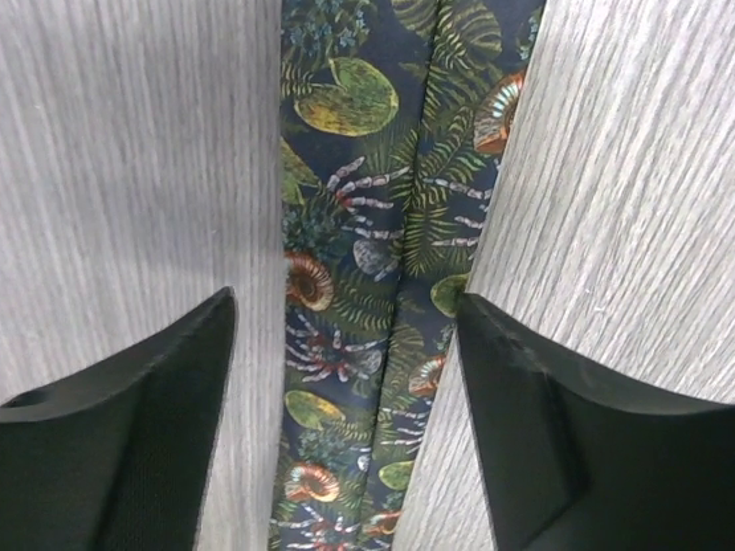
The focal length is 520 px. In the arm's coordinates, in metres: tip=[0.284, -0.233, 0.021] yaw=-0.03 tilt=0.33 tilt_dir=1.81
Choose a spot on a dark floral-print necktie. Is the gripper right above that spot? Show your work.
Dark floral-print necktie: at (412, 11)
Where the gripper would land: (351, 298)
Gap right in the picture: about 0.013 m
Gap up in the picture: about 0.076 m
Picture right, in the arm's axes = (cos(yaw), sin(yaw)) = (cos(-0.03), sin(-0.03)) = (1.000, -0.030)
Picture up, in the arm's axes = (-sin(yaw), cos(yaw)) = (0.030, 1.000)
Move = gap right * picture right + gap up * picture up = 0.013 * (1.000, -0.030) + 0.076 * (0.030, 1.000) = (0.015, 0.076) m
New position = tip + move = (0.284, -0.233) + (0.015, 0.076) = (0.299, -0.157) m
Length of the move = sqrt(0.015^2 + 0.076^2) = 0.077 m
Lined up (within 0.02 m)? 0.077 >= 0.02, so no
